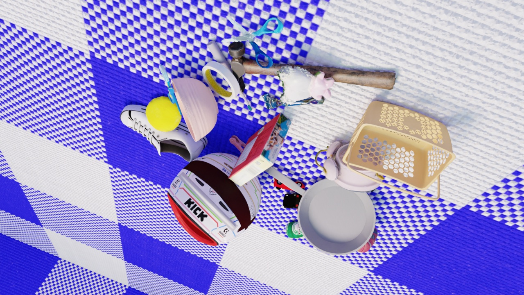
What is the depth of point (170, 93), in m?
0.89
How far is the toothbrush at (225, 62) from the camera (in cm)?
83.4
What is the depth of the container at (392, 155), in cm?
74.6
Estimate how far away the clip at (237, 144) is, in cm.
100.0
